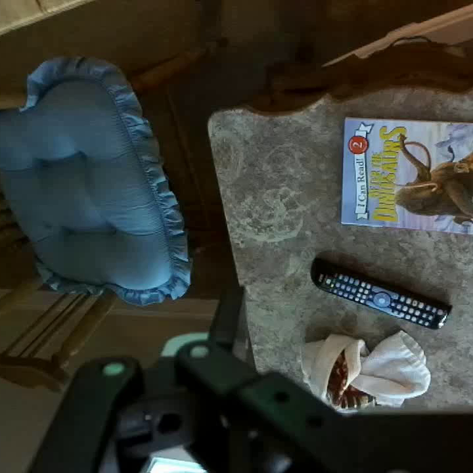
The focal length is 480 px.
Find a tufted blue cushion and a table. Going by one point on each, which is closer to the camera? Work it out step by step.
Tufted blue cushion: pixel (75, 196), depth: about 93.8 cm
Table: pixel (277, 177), depth: about 68.0 cm
Comparison: 68.0 < 93.8
Closer: table
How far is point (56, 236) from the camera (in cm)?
102.0
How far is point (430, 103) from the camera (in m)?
0.58
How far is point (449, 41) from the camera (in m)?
0.72
